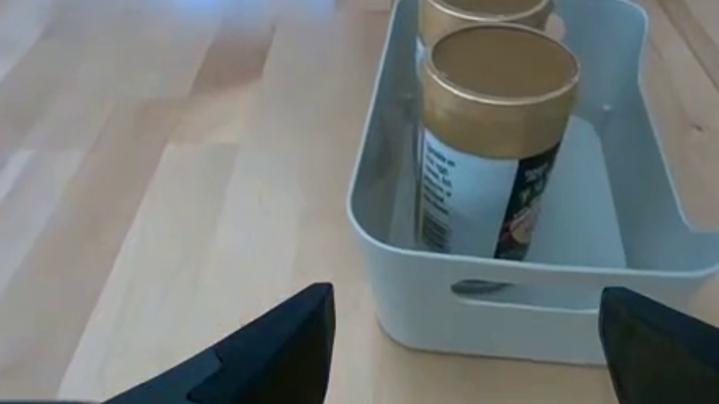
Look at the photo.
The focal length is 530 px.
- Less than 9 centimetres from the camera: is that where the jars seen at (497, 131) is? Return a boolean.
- false
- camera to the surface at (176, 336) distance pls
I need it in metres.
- about 0.255 metres
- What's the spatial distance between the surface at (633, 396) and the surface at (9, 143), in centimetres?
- about 39.4 centimetres
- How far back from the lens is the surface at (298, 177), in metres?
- about 0.323 metres
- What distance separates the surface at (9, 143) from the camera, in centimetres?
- about 36.2 centimetres
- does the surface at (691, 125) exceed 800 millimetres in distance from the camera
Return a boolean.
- false
